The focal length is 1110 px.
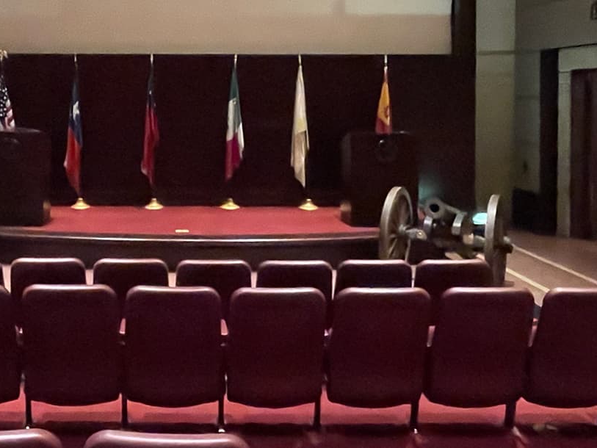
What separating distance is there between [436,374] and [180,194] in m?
7.31

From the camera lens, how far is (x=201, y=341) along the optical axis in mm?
4210

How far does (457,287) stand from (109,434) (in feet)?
7.83

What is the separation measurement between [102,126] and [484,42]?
167 inches

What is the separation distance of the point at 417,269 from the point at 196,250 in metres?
4.05

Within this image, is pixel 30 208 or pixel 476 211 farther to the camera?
pixel 476 211

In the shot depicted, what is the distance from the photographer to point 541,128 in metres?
11.6

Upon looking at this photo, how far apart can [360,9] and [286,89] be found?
3.79ft

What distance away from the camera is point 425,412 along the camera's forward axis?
15.5 ft

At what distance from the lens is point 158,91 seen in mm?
11268

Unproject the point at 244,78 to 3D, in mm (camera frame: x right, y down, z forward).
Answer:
(-550, -1481, 11301)

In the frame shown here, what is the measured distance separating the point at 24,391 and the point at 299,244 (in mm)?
4988

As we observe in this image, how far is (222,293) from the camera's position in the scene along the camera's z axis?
5060 mm

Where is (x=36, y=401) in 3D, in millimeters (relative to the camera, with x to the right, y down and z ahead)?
(-1072, 727, 4460)

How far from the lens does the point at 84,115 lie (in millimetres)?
11215

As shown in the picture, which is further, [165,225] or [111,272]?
[165,225]

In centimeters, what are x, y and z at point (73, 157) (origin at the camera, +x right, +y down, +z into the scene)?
(-214, -63, 1040)

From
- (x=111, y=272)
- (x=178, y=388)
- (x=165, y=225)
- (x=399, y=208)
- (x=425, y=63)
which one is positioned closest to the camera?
(x=178, y=388)

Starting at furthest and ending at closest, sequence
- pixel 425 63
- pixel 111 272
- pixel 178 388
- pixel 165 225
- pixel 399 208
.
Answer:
pixel 425 63 → pixel 165 225 → pixel 399 208 → pixel 111 272 → pixel 178 388

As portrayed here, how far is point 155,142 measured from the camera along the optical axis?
10.7m

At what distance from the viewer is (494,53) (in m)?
12.3

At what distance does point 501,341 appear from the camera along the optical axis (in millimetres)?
4354

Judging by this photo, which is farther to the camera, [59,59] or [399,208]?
[59,59]
